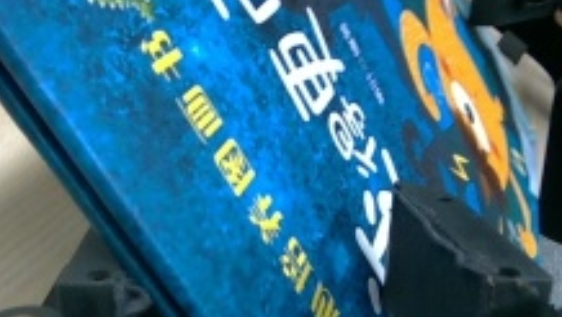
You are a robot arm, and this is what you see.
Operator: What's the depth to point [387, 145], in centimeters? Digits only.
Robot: 14
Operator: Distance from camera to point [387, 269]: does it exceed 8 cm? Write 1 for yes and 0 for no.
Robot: 1
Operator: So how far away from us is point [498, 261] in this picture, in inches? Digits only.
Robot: 3
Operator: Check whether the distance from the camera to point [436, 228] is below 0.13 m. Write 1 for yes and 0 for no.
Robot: 1
